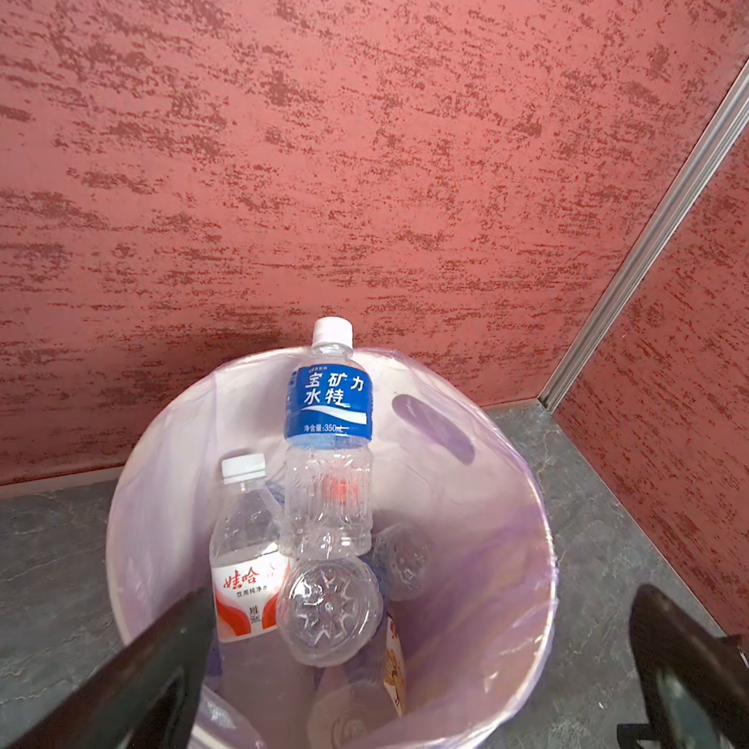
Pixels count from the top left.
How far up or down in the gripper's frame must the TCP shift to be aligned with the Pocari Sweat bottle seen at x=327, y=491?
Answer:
Down 10.8 centimeters.
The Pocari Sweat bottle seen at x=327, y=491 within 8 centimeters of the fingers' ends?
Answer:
No.
